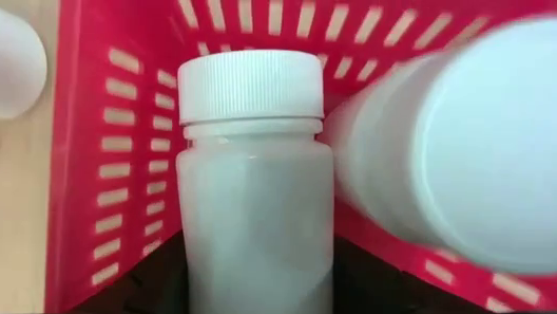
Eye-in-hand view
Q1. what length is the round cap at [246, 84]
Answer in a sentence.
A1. The longest visible dimension of the round cap at [246, 84] is 0.032 metres.

